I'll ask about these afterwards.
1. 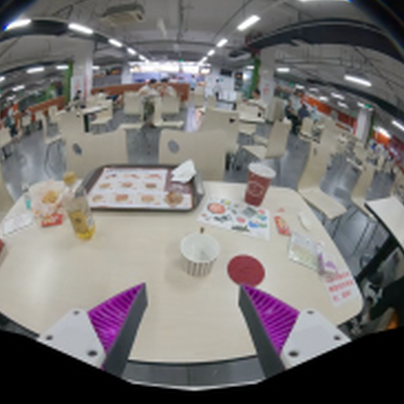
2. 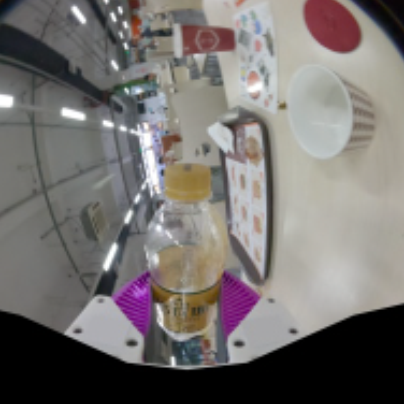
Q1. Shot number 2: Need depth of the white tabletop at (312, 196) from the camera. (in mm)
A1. 222 mm

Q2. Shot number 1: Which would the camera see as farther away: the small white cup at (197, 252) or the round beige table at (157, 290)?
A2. The small white cup

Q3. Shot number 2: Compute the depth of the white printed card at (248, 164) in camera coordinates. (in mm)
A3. 408 mm

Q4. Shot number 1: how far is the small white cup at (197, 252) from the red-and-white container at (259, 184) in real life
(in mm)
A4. 298 mm

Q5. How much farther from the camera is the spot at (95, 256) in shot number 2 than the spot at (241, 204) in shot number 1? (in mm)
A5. 3595 mm

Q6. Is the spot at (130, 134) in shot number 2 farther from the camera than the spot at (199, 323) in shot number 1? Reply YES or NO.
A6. YES

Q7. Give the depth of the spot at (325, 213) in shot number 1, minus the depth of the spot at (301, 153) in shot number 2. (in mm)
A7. 1022 mm

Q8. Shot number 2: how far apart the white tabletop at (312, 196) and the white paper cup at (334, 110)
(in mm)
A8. 123 mm

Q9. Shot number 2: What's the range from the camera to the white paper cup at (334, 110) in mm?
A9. 132 mm

